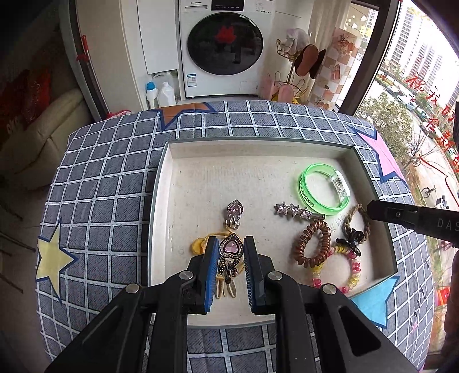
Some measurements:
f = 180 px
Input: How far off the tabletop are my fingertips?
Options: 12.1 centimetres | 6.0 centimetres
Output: 6.0 centimetres
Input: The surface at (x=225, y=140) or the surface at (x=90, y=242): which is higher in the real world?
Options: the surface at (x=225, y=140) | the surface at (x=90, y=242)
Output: the surface at (x=225, y=140)
